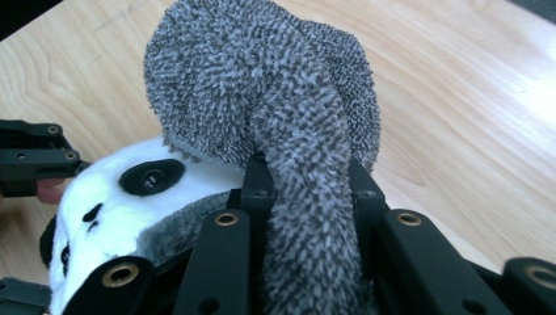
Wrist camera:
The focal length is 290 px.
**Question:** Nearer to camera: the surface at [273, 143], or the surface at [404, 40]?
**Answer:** surface at [273, 143]

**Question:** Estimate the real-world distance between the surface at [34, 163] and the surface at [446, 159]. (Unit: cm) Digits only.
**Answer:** 26.9

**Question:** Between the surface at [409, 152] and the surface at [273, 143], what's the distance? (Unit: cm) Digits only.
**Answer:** 16.7

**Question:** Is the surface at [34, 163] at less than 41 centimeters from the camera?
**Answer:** yes

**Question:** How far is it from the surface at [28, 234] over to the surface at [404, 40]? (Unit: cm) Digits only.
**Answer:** 35.3

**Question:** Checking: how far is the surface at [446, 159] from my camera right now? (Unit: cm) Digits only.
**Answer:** 20.9

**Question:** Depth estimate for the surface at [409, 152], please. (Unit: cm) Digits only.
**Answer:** 21.4

